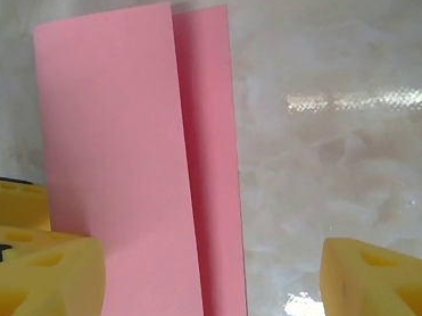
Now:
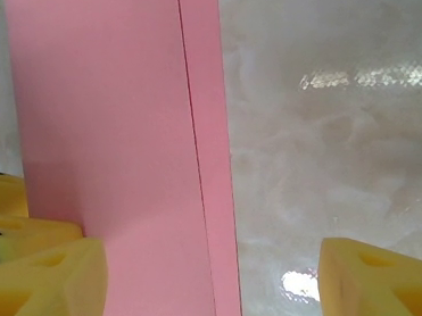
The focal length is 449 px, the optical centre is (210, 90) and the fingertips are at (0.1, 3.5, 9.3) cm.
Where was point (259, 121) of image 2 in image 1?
[265, 142]
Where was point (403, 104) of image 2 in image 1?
[387, 128]
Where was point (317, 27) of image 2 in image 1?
[314, 62]
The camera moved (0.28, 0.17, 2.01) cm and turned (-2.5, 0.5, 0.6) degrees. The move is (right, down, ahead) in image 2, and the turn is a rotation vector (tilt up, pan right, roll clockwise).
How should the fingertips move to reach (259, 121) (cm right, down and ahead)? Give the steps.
Match in image 1: (265, 142)
Lens distortion: small
With the camera's turn undone = (265, 142) rotated by (2.5, -0.5, -0.6) degrees = (261, 122)
Parallax in x = 261 − 259 = 2 px, too small to triangulate
Depth by eye ≈ 13.6 cm
Right of the camera = (x − centre x) × depth ÷ focal length = (259 − 210) × 13.6 ÷ 449 = 1.5 cm
Down from the camera = (y − centre y) × depth ÷ focal length = (121 − 90) × 13.6 ÷ 449 = 0.9 cm
From the fingertips = (right, down, depth) − fingertips = (1.5, 0.9, 13.6) − (0.1, 3.5, 9.3) = (1.4, -2.6, 4.3) cm
Between the fingers? no
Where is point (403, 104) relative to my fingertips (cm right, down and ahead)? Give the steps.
Match in image 1: (387, 128)
Lens distortion: small
With the camera's turn undone = (387, 128) rotated by (2.5, -0.5, -0.6) degrees = (382, 106)
Parallax in x = 382 − 403 = -21 px
Pixels from centre = 382 − 210 = 172 px
Depth = (focal length × move right − pixels from centre × move ahead) ÷ parallax = (449 × 0.28 − 172 × 2.01) ÷ (-21) = (125.72 − 345.72) ÷ (-21) = -220 ÷ (-21) = 10.5 cm
Right of the camera = (x − centre x) × depth ÷ focal length = (403 − 210) × 10.5 ÷ 449 = 4.5 cm
Down from the camera = (y − centre y) × depth ÷ focal length = (104 − 90) × 10.5 ÷ 449 = 0.3 cm
From the fingertips = (right, down, depth) − fingertips = (4.5, 0.3, 10.5) − (0.1, 3.5, 9.3) = (4.4, -3.2, 1.2) cm
Between the fingers? no
